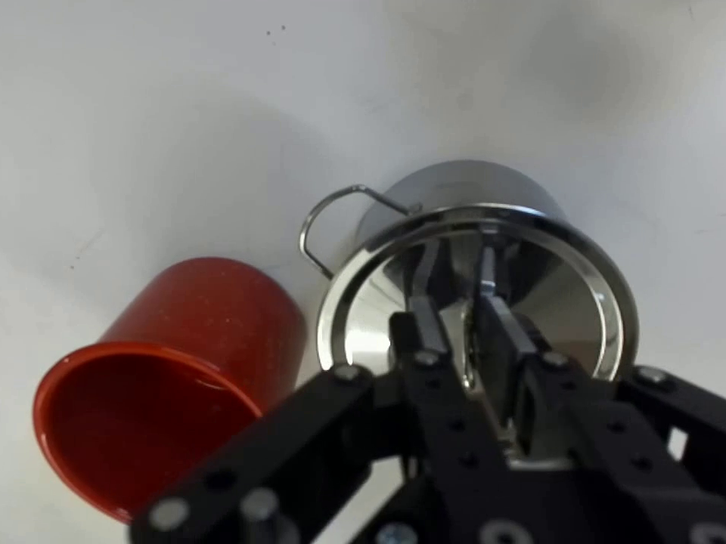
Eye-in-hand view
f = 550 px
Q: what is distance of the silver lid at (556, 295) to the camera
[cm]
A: 17.2
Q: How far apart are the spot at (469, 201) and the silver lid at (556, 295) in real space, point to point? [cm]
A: 4.0
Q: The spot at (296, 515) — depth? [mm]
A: 97
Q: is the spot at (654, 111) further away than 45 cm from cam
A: No
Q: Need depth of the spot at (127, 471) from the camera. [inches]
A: 9.0
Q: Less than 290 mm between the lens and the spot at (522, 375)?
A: Yes
